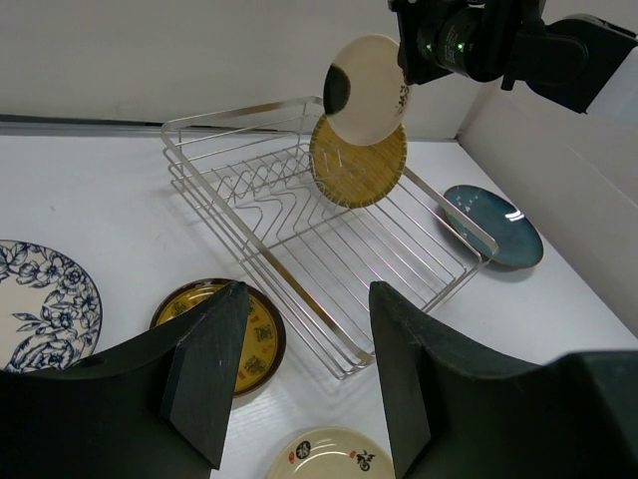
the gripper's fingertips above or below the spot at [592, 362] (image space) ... Above.
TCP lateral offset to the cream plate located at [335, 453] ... 0.020m right.
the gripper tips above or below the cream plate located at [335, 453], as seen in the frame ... Above.
